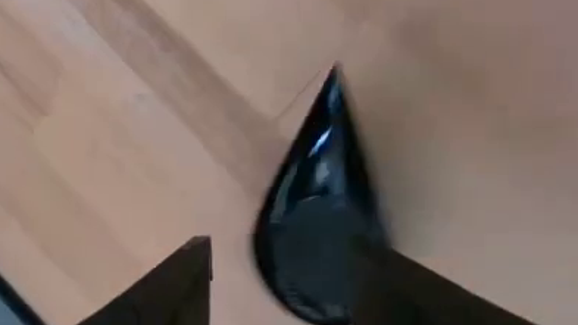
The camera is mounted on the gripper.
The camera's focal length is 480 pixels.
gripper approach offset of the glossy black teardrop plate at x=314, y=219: 2 in.
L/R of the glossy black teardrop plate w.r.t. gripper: Right.
